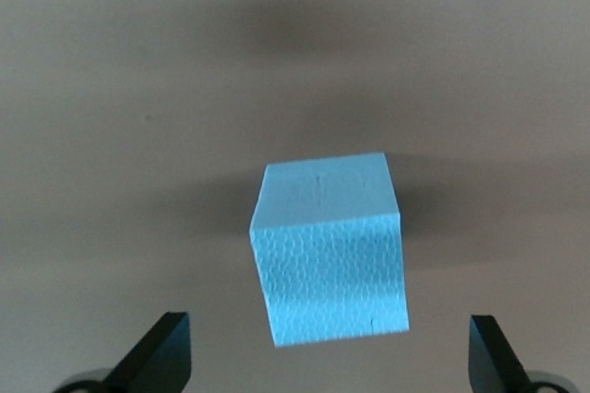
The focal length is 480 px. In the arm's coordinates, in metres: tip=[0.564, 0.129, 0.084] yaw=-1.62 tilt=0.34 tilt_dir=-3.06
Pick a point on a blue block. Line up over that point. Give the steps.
Blue block: at (326, 224)
Spot straight below the gripper: (331, 266)
Gap right in the image ~ -0.001 m
Gap up in the image ~ 0.020 m
Image right, in the arm's axes = (cos(yaw), sin(yaw)) = (cos(-1.62), sin(-1.62)) = (-0.049, -0.999)
Image up, in the arm's axes = (-sin(yaw), cos(yaw)) = (0.999, -0.049)
Move = gap right * image right + gap up * image up = -0.001 * (-0.049, -0.999) + 0.020 * (0.999, -0.049) = (0.020, 0.000) m
Goal = tip + move = (0.564, 0.129) + (0.020, 0.000) = (0.584, 0.129) m
Distance to move = sqrt(0.020**2 + 0.000**2) = 0.02000 m
Lined up already (within 0.02 m)? 0.02000 >= 0.02, so no
